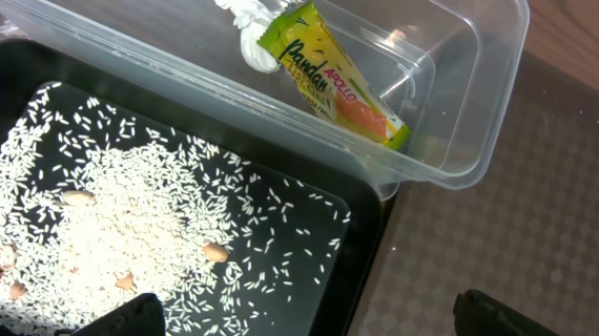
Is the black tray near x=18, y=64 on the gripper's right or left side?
Left.

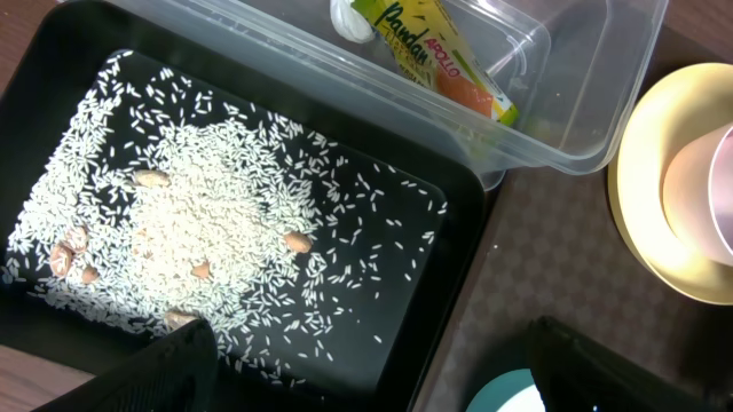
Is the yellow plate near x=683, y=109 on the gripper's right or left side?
Right.

